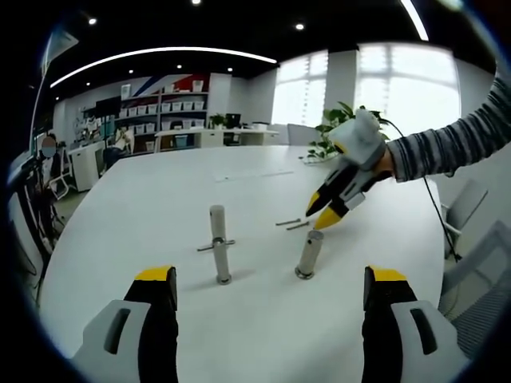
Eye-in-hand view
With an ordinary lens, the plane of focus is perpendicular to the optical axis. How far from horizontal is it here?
66 degrees
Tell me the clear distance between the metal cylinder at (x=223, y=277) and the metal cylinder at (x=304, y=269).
83 millimetres
